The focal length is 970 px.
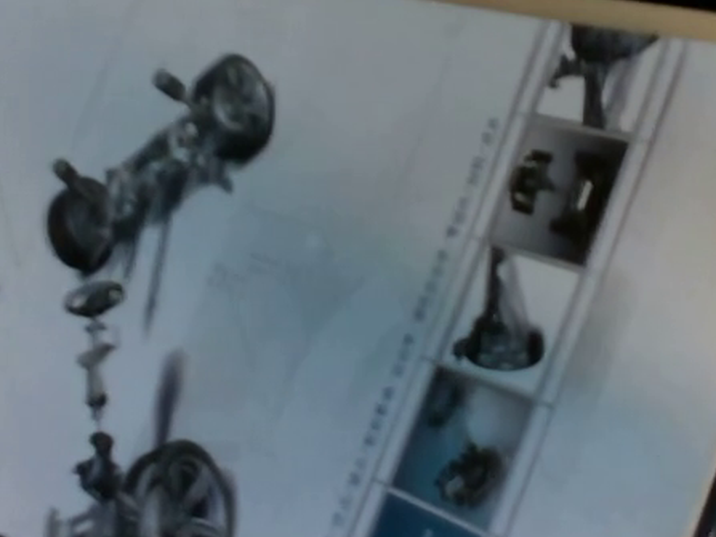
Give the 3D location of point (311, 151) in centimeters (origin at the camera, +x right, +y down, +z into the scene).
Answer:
(-1.1, -2.9, 24.1)

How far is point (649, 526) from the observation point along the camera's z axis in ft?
0.596

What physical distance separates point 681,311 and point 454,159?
63 mm

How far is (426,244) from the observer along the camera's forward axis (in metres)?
0.221

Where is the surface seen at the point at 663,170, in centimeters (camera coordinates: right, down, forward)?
(6.4, -2.0, 20.2)

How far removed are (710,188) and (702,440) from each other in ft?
0.169

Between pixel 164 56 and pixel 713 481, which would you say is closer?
pixel 713 481

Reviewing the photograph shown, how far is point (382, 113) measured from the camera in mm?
235

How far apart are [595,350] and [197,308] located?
0.099m

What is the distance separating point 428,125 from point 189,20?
7.9 centimetres

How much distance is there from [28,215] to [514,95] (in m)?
0.140

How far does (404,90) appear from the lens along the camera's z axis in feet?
0.768

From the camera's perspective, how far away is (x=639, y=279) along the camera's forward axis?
0.198 m

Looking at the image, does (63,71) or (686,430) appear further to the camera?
(63,71)

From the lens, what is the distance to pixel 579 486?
18.9 cm

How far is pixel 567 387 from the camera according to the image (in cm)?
19.7

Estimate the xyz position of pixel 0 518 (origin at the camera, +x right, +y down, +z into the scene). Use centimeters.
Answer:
(-9.1, 6.4, 25.2)

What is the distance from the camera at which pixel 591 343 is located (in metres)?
0.198

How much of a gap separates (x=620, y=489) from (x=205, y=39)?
157 millimetres

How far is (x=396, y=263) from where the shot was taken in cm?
22.3

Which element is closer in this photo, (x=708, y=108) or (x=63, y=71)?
(x=708, y=108)
